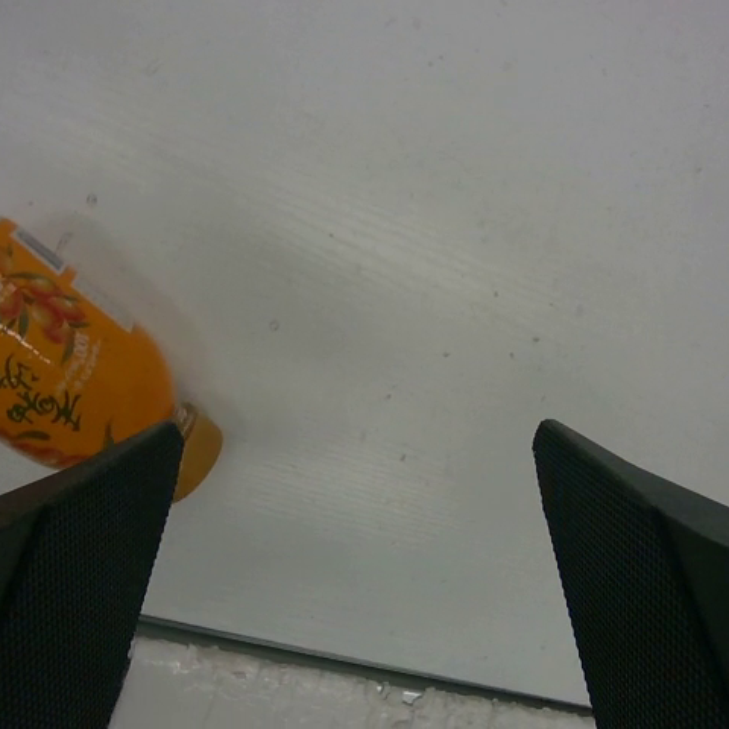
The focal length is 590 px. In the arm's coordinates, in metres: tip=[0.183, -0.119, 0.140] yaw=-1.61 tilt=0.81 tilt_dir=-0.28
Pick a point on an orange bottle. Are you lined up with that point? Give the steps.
Orange bottle: at (31, 357)
Going straight down, the gripper lands at: (288, 404)
Error right in the image ≈ -0.090 m
Error up in the image ≈ 0.025 m
Image right, in the arm's axes = (cos(yaw), sin(yaw)) = (cos(-1.61), sin(-1.61)) = (-0.039, -0.999)
Image up, in the arm's axes = (-sin(yaw), cos(yaw)) = (0.999, -0.039)
Move = error right × image right + error up × image up = -0.090 × (-0.039, -0.999) + 0.025 × (0.999, -0.039) = (0.028, 0.089) m
Goal = tip + move = (0.183, -0.119) + (0.028, 0.089) = (0.211, -0.030) m
Distance to move = √(0.028² + 0.089²) = 0.093 m
Lined up (within 0.02 m)? 0.093 ≥ 0.02, so no
